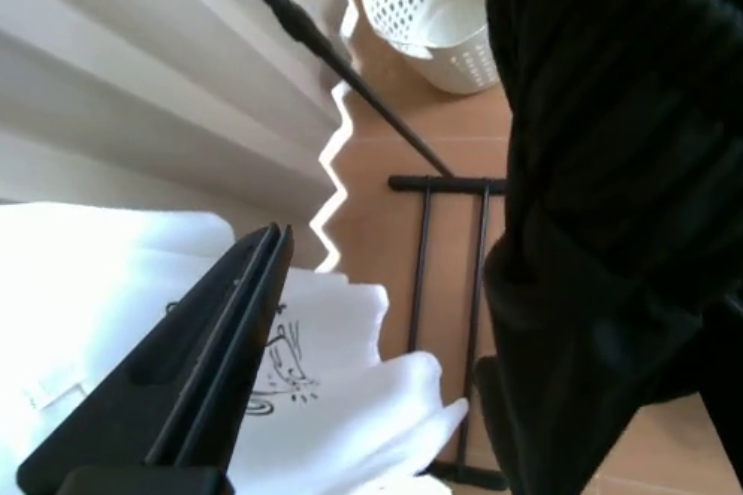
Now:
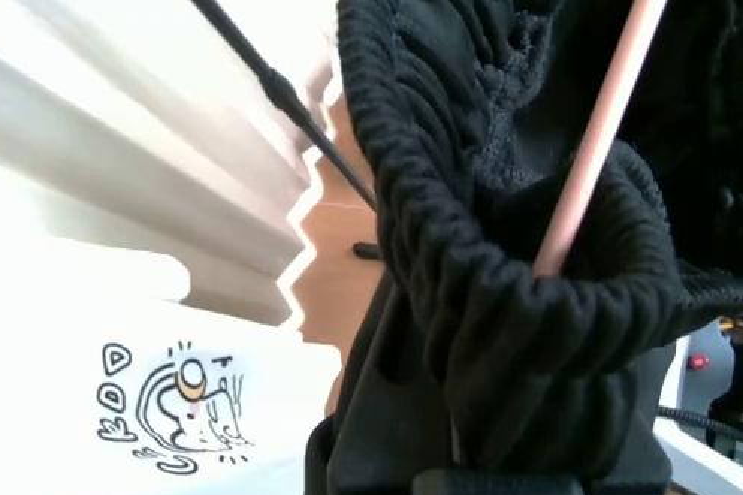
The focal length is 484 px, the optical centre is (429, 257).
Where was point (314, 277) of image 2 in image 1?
[348, 217]
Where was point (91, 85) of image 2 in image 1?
[101, 47]
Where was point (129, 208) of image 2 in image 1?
[162, 170]
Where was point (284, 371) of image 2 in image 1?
[338, 312]
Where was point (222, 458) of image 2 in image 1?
[294, 397]
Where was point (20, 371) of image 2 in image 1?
[95, 337]
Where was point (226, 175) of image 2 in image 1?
[250, 125]
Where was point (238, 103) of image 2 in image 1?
[249, 47]
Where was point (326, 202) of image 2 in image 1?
[356, 139]
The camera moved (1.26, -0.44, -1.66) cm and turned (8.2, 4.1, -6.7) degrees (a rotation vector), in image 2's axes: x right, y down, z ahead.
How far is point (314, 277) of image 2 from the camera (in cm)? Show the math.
Match in image 1: (348, 217)
Lens distortion: small
Corrected for the turn = (348, 217) rotated by (-8.2, -4.1, 6.7) degrees = (313, 275)
Disparity in y = 275 - 277 = -2 px, too small to triangulate
Depth ≈ 143.6 cm
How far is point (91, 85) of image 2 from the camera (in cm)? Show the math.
Match in image 1: (101, 47)
Lens distortion: small
Corrected for the turn = (101, 47) rotated by (-8.2, -4.1, 6.7) degrees = (92, 79)
Disparity in y = 79 - 85 = -6 px, too small to triangulate
Depth ≈ 74.3 cm
